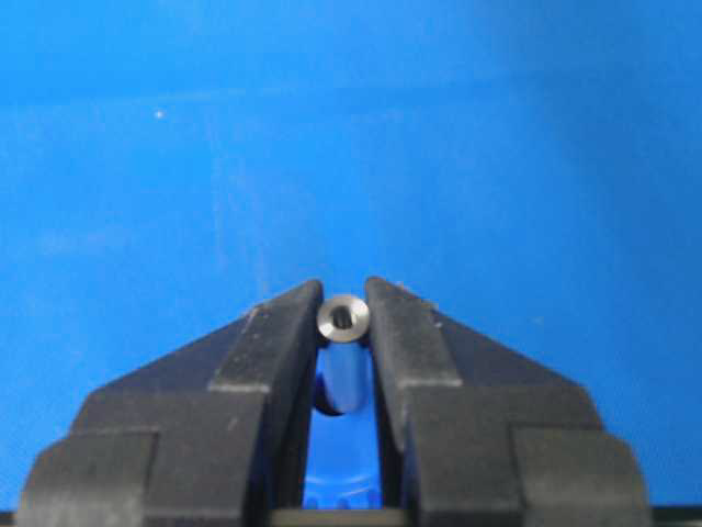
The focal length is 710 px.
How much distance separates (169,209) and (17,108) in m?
0.078

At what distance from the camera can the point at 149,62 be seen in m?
0.298

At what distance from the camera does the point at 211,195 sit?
26.9 cm

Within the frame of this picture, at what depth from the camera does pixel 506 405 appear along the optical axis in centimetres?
8.3

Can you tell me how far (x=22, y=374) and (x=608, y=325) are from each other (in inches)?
7.91

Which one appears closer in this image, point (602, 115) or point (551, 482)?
point (551, 482)

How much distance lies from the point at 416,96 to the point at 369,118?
24mm

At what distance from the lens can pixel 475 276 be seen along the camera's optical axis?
26.1 cm

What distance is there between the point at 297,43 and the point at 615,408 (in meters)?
0.196

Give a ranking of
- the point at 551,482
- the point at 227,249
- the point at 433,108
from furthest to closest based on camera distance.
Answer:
1. the point at 433,108
2. the point at 227,249
3. the point at 551,482

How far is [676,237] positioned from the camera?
0.905 feet

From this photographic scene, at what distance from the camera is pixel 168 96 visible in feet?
0.951

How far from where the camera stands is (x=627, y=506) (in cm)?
6.8

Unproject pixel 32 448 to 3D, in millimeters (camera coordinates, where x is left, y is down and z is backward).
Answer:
(97, 54, -220)

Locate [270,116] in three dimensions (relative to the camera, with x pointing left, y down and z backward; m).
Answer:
(0.031, -0.064, -0.289)

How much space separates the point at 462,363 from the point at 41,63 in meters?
0.262

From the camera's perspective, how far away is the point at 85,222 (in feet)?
0.851

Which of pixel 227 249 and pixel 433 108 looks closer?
pixel 227 249

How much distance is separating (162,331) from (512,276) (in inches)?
4.98

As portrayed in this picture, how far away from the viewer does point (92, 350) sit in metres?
0.237

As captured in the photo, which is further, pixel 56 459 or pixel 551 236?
pixel 551 236

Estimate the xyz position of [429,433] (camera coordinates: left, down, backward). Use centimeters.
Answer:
(-0.9, 1.7, -7.8)

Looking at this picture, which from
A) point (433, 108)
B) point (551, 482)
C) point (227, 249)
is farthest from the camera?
point (433, 108)
